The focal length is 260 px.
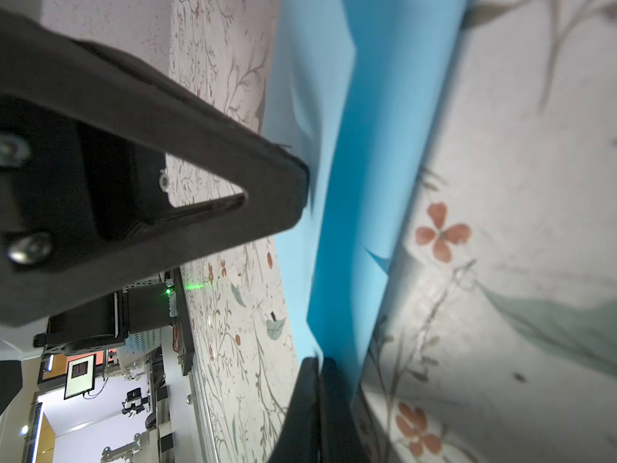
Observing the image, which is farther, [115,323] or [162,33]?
[162,33]

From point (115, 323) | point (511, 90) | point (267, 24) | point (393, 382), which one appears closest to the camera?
point (511, 90)

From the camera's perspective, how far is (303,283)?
4.15 inches

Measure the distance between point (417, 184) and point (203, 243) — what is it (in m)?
0.057

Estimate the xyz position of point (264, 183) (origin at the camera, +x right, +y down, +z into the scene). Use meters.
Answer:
(-0.011, -0.012, 0.066)

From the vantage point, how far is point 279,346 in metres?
0.135

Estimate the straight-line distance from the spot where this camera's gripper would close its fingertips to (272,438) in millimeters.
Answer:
85

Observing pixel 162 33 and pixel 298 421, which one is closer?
pixel 298 421

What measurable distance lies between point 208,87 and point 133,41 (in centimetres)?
34.9

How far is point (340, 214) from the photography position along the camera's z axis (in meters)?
0.077

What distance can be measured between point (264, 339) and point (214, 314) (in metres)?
0.117

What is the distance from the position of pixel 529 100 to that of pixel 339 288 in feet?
0.205

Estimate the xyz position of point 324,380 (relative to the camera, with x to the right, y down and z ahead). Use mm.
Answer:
(5, 43, 80)

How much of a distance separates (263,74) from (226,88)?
6.6cm

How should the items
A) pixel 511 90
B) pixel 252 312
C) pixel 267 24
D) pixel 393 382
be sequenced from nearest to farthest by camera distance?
pixel 511 90
pixel 393 382
pixel 267 24
pixel 252 312

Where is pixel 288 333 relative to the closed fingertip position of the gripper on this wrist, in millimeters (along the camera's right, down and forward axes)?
(-13, -2, 31)

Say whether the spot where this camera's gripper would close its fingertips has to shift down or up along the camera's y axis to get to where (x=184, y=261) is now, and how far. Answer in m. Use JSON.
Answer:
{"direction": "up", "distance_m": 0.041}

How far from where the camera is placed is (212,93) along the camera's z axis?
21.9 centimetres

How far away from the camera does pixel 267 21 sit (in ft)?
0.421

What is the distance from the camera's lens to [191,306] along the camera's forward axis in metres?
0.349

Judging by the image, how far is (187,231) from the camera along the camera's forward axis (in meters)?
0.068

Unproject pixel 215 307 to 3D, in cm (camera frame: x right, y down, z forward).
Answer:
(-8.5, 6.5, 24.3)

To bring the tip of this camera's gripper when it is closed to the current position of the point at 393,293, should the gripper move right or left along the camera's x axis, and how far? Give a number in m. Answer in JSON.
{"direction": "right", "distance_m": 0.020}

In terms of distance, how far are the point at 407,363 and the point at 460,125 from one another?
0.058 m

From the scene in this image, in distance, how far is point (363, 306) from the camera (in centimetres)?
7.8

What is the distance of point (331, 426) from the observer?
64 mm

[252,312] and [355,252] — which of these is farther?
[252,312]
